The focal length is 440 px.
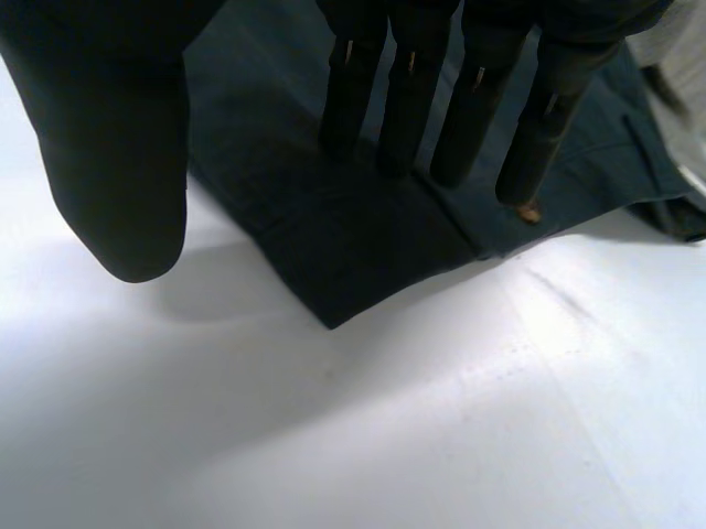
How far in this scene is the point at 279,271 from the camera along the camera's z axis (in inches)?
7.31

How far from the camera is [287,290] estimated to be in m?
0.18

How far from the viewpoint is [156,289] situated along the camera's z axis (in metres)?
0.17
